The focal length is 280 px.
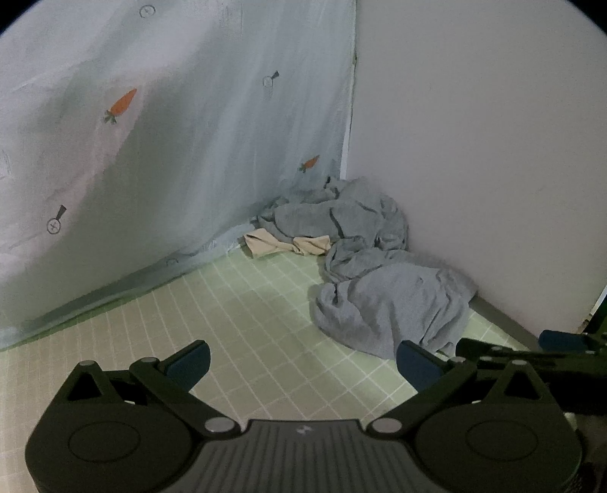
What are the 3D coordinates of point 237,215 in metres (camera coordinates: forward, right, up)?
(0.646, -0.159, 0.149)

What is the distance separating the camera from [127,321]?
45.8cm

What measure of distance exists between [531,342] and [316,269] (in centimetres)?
50.4

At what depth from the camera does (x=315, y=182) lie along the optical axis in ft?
2.548

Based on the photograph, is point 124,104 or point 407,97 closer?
point 124,104

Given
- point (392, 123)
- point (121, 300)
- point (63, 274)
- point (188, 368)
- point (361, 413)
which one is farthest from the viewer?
point (392, 123)

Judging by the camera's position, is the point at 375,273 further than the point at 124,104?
Yes

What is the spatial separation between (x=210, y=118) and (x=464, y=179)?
55.9 cm

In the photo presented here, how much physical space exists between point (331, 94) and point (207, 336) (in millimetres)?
673

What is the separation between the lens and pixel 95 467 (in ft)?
0.119

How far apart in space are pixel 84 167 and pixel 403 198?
0.736 metres

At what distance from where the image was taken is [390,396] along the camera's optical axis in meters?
0.365

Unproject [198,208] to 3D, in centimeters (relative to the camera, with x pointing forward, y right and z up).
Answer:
(55.9, -22.5, 15.0)

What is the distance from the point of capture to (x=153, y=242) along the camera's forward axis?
0.521 meters

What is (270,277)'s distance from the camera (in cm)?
58.0

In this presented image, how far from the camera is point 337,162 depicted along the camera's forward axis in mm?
802

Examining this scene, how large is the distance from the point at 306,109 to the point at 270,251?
1.233ft

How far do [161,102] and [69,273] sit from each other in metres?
0.372

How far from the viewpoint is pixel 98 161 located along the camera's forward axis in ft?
1.172

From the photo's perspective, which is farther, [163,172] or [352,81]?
[352,81]

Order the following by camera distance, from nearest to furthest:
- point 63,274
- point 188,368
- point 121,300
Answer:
1. point 188,368
2. point 63,274
3. point 121,300

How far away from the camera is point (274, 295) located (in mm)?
535

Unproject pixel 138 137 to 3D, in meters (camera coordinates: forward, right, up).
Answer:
(0.387, -0.290, 0.246)
